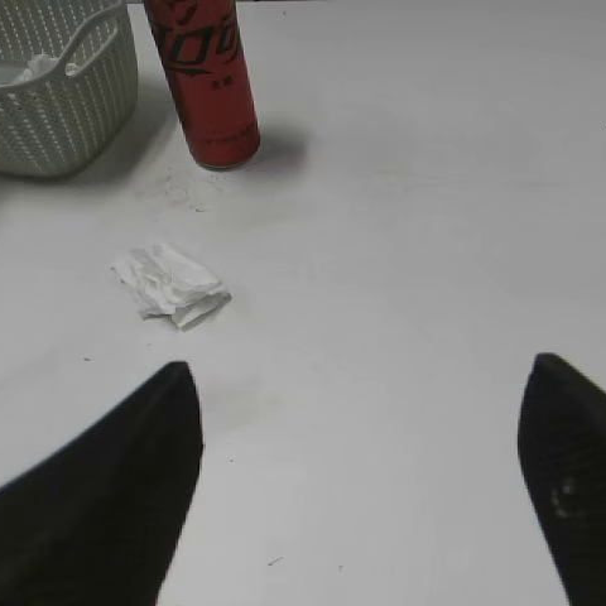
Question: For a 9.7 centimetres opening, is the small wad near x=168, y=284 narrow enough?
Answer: Yep

